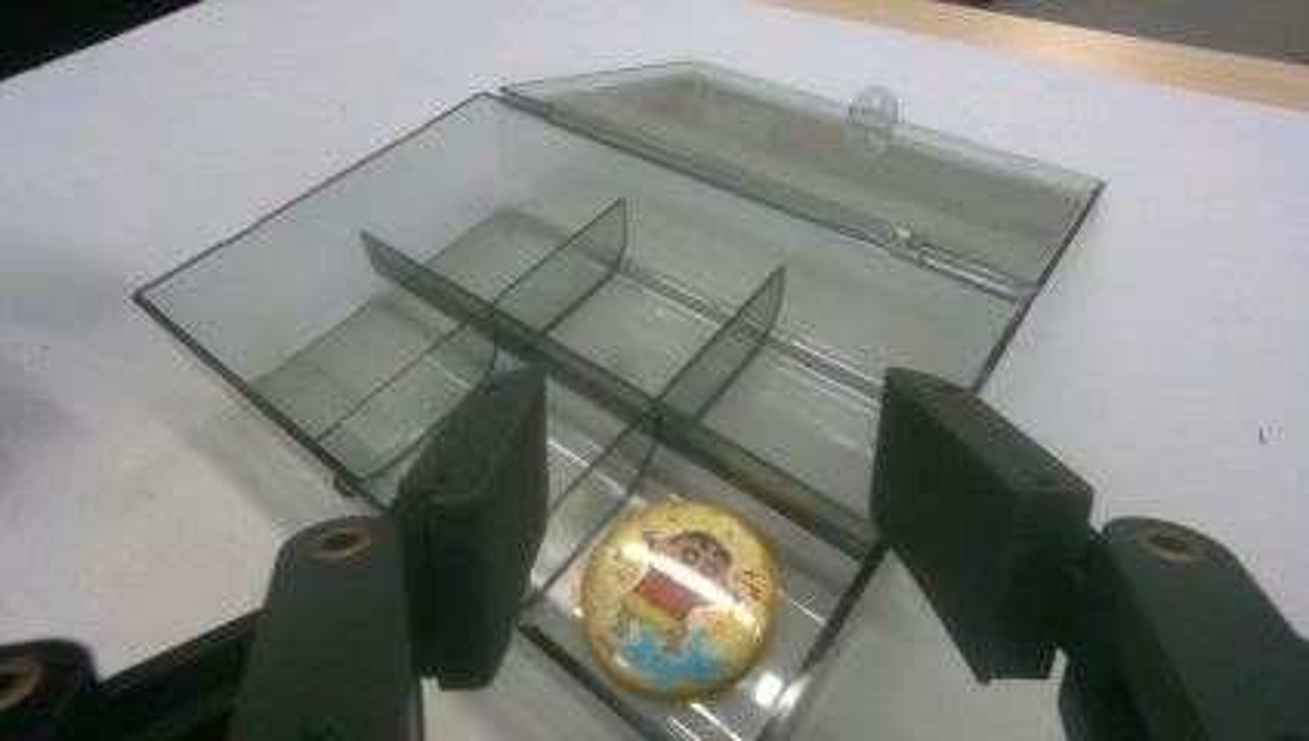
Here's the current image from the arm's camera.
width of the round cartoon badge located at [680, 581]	4.3 centimeters
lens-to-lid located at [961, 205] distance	24.6 centimeters
